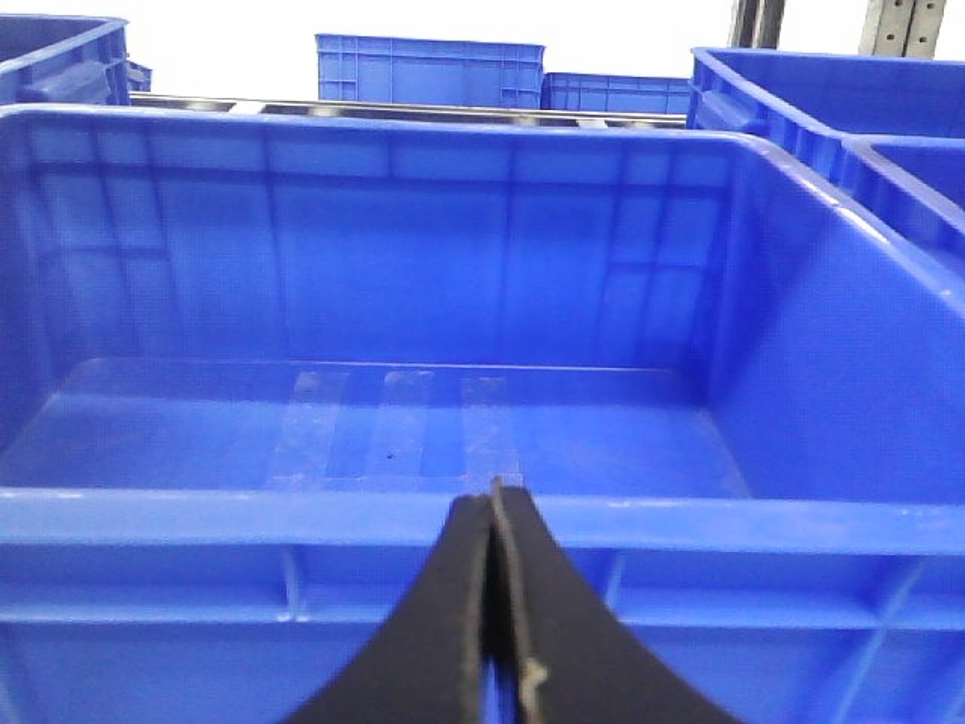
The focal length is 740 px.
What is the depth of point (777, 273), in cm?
38.1
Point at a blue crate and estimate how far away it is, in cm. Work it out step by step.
Pixel: (359, 68)
Edges: (320, 66), (541, 77)
Apparent size = sqrt((541 - 320)^2 + (77 - 66)^2) = 221 px
Real size: about 42.4 cm
Depth = focal length * real size / apparent size = 740 * 42.4 / 221 = 142.0 cm
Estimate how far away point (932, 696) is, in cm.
20.1
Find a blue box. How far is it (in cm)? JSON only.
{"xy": [287, 332], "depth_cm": 47.8}
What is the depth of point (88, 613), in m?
0.162
